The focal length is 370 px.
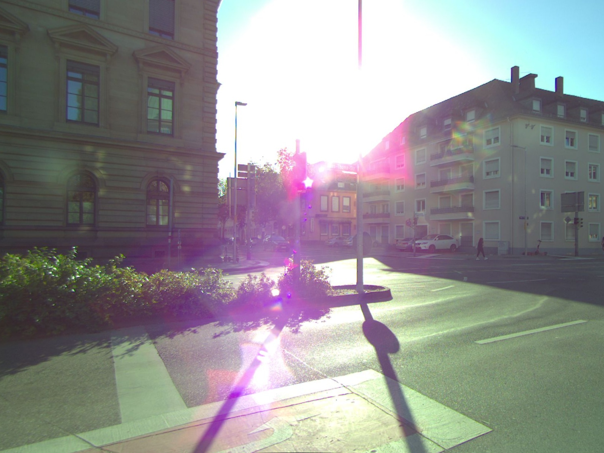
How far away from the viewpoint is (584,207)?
113 feet

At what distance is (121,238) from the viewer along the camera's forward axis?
17820 millimetres

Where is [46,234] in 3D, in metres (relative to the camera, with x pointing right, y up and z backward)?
(-11.24, -0.33, -16.34)

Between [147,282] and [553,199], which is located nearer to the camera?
[147,282]

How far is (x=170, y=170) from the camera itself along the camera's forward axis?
19182 millimetres

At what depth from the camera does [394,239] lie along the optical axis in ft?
122

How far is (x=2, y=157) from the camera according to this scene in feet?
51.3

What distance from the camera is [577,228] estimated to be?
111ft

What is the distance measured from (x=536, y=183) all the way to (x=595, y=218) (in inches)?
331

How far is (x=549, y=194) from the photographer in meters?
32.7

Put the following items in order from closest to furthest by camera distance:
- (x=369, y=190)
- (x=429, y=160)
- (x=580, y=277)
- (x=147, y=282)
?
(x=147, y=282) → (x=580, y=277) → (x=429, y=160) → (x=369, y=190)

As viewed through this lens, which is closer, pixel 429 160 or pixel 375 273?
pixel 375 273

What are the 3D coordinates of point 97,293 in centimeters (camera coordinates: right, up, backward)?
(-329, -103, -595)

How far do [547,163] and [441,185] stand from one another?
8895 millimetres

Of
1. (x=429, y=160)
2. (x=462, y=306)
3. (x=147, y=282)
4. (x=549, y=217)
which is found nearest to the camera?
(x=147, y=282)

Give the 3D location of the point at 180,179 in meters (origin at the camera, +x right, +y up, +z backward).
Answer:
(-6.34, 2.38, -19.43)

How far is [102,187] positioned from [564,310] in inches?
714

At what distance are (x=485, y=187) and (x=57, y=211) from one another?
3233cm

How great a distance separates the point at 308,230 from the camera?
55777 mm

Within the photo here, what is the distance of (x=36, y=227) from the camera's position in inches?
635

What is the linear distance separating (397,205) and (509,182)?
561 inches

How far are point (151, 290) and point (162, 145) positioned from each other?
1397cm

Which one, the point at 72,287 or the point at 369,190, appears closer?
the point at 72,287
